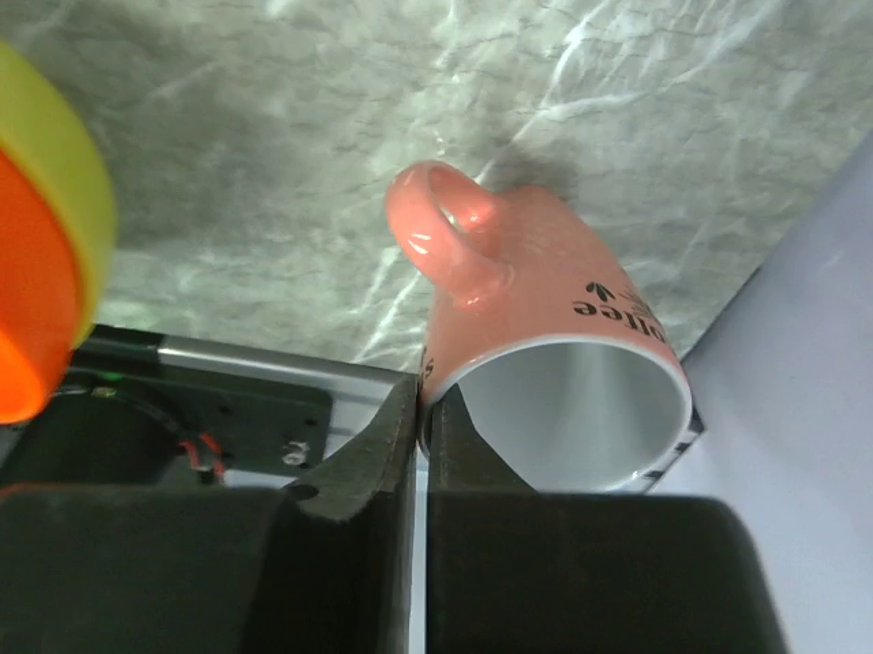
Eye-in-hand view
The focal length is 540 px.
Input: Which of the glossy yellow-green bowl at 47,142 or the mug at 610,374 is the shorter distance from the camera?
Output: The glossy yellow-green bowl.
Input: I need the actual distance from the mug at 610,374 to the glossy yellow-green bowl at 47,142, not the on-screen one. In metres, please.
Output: 0.156 metres.
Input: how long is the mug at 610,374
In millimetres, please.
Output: 103 millimetres.
